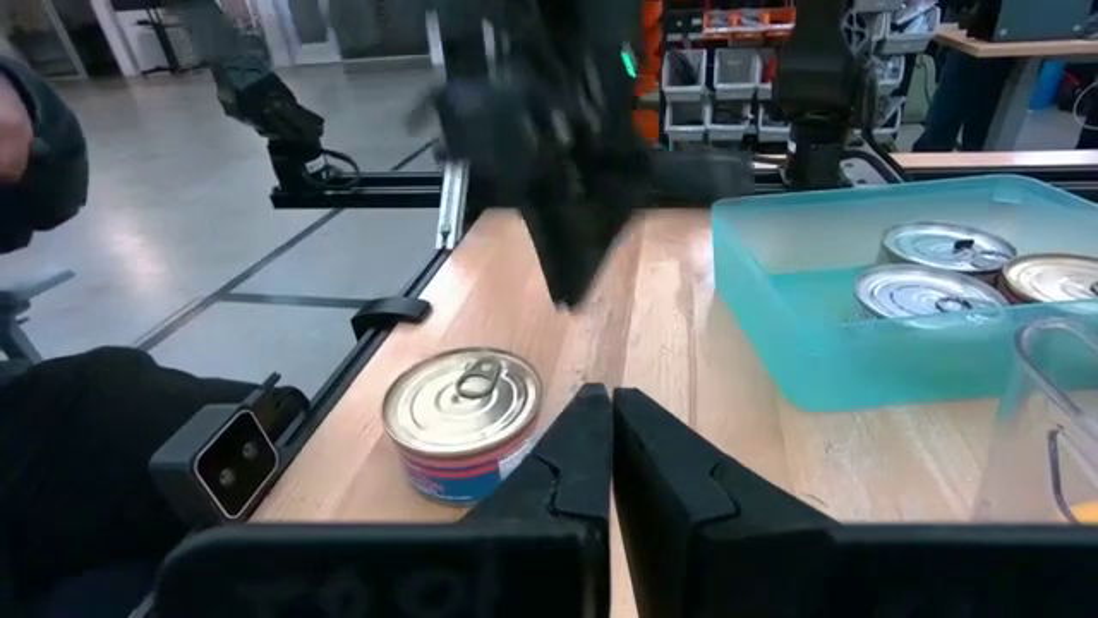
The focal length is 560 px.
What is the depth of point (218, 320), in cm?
208.3
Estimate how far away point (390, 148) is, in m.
3.409
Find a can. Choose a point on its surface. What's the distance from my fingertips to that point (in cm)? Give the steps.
Where the fingertips would meet: pixel (607, 407), depth ≈ 10.9 cm
Can: pixel (465, 421), depth ≈ 28.9 cm
Forward = object depth - fingertip depth = 28.9 - 10.9 = 18.0 cm
Right of the fingertips ≈ -5.5 cm
Down from the fingertips ≈ 3.8 cm
Distance = sqrt(forward^2 + right^2 + down^2) = sqrt(18.0^2 + (-5.5)^2 + 3.8^2) = 19.2 cm
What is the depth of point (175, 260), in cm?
256.4
